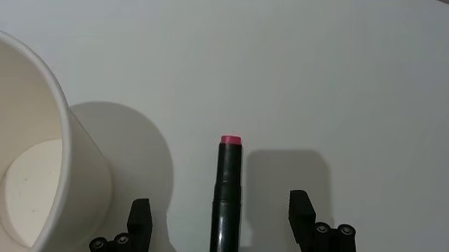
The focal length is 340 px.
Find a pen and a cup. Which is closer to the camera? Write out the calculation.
Pen: at (229, 160), depth ≈ 20.4 cm
Cup: at (83, 176), depth ≈ 11.8 cm
Depths: 11.8 < 20.4
Answer: cup
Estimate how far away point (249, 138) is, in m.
0.223
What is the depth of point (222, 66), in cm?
23.4
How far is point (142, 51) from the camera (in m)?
0.235
